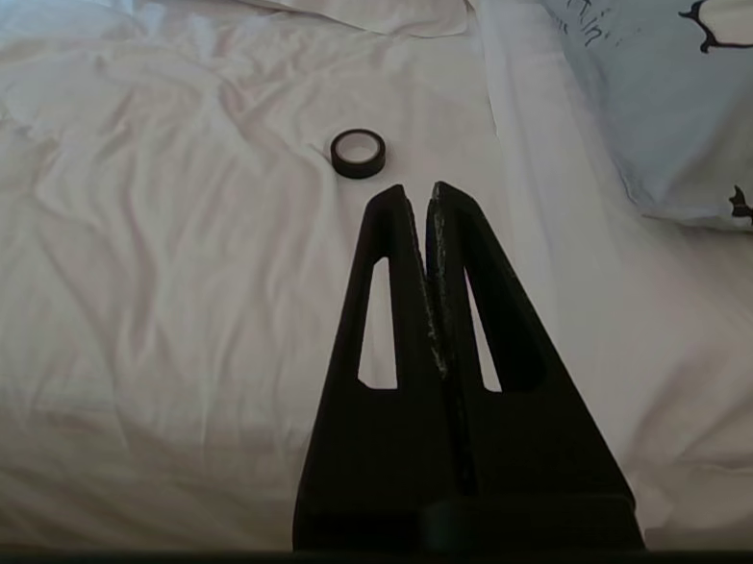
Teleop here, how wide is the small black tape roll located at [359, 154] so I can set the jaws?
It's about 5.5 cm across.
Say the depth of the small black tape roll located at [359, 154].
Close to 62.3 cm.
